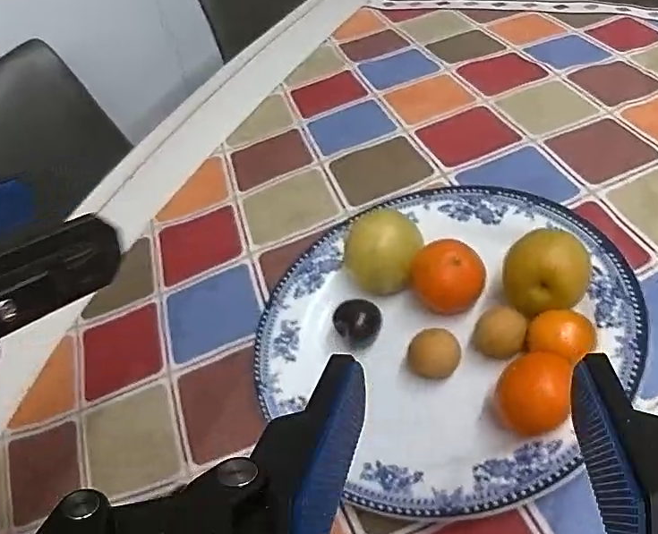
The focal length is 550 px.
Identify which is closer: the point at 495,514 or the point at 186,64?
the point at 495,514

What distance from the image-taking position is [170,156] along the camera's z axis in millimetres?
534

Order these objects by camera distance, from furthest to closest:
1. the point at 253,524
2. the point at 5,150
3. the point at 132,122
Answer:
the point at 132,122 → the point at 5,150 → the point at 253,524

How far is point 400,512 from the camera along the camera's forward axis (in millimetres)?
231

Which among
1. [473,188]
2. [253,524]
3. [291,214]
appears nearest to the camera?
[253,524]

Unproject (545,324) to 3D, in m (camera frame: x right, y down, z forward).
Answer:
(0.104, 0.029, 0.254)

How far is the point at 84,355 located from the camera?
38.0 cm

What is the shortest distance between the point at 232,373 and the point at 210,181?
20.9 cm

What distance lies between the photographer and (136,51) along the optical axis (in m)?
1.074

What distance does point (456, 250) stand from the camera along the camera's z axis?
0.973 ft

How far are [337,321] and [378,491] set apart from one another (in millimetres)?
99

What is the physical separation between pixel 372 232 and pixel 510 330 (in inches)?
3.83

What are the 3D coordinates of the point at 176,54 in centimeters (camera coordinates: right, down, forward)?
(-36.8, -46.6, 116.5)

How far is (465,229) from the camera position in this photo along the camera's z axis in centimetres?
34.5

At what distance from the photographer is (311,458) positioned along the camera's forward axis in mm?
91

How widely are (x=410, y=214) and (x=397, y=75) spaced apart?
22.1 cm

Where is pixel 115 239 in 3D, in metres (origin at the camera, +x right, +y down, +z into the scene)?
(-0.056, -0.006, 0.136)

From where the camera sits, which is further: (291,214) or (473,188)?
(291,214)

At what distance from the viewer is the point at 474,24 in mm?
565

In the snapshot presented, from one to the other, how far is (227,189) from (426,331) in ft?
0.820

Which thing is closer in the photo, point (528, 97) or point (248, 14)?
point (528, 97)

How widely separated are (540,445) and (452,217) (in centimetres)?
16.7

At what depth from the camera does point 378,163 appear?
1.410ft
